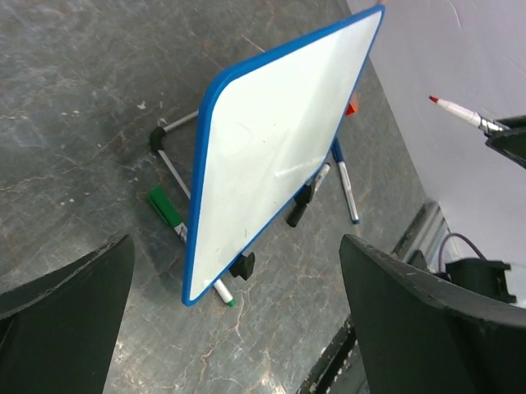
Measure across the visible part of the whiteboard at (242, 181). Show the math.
Real size ≈ 22.1 cm
Edges: (193, 303), (302, 37)
Size in the image = sqrt((302 - 193)^2 + (303 - 37)^2) = 287 px
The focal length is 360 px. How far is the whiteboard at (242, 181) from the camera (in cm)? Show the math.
Depth = focal length * real size / size in the image = 360 * 22.1 / 287 = 27.7 cm
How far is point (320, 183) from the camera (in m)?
0.511
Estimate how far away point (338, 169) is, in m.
0.563
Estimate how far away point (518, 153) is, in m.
0.270
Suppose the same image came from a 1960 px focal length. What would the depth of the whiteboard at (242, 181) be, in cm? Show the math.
Depth = focal length * real size / size in the image = 1960 * 22.1 / 287 = 150.9 cm
